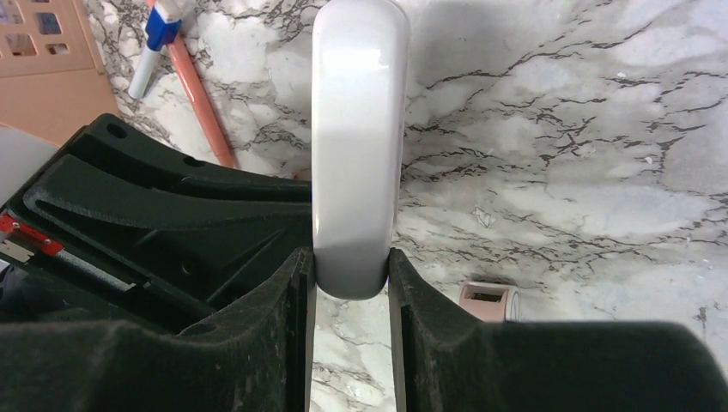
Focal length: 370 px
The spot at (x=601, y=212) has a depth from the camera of 6.4 inches.
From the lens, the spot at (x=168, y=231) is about 5.9 inches away.
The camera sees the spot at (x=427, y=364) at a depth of 2.6 inches.
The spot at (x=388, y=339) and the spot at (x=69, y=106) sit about 11.9 inches from each other.
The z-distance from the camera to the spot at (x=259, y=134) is 9.7 inches.
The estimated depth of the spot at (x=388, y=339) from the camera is 10.5 inches.
